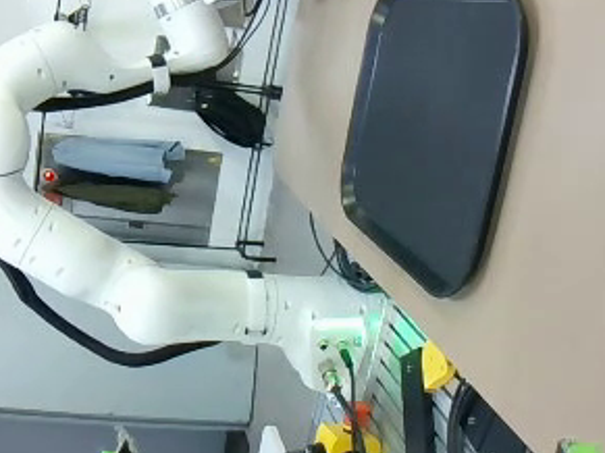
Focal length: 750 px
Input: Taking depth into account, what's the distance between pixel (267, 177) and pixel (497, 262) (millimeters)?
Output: 4117 mm
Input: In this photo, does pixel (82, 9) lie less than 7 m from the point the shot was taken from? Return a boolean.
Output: true
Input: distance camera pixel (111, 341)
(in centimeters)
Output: 454.0 cm
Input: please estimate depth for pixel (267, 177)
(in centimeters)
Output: 464.5 cm
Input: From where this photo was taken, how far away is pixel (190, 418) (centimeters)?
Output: 502.1 cm
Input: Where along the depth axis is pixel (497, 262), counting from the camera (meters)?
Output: 0.558 m
